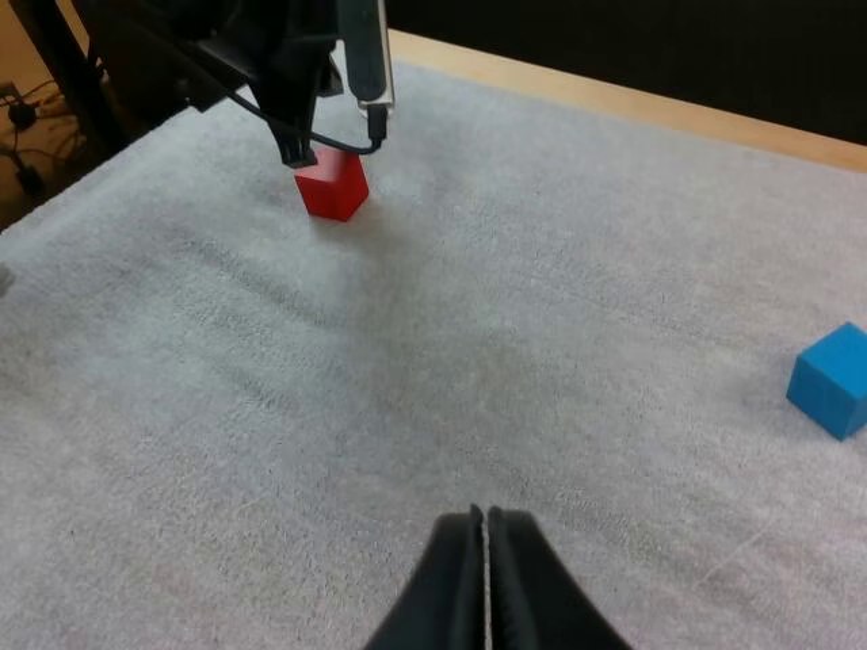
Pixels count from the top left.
Which way the blue cube at (829, 378) moves to reach the red cube at (332, 186), left or right in the image: left.
Along the image's vertical axis, the blue cube at (829, 378) is displaced from the red cube at (332, 186) in this direction: down.
